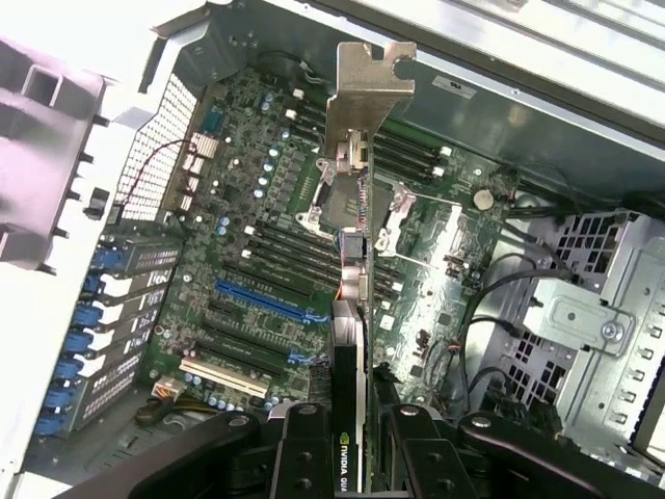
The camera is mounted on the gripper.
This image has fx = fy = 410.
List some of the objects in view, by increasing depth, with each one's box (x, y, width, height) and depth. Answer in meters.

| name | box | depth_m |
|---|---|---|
| silver metal bracket | [523, 280, 112, 77] | 0.326 |
| black cable | [620, 192, 45, 28] | 0.335 |
| black cable | [134, 396, 85, 31] | 0.350 |
| black cable | [257, 50, 68, 34] | 0.361 |
| silver metal bracket | [375, 183, 42, 74] | 0.392 |
| silver metal bracket | [295, 158, 41, 83] | 0.394 |
| black cable | [458, 269, 115, 143] | 0.398 |
| green motherboard | [141, 69, 377, 342] | 0.398 |
| black cable | [444, 367, 69, 36] | 0.398 |
| black cable | [518, 177, 71, 36] | 0.413 |
| black cable | [506, 206, 71, 13] | 0.417 |
| black cable | [470, 316, 54, 22] | 0.417 |
| black cable | [504, 222, 63, 47] | 0.417 |

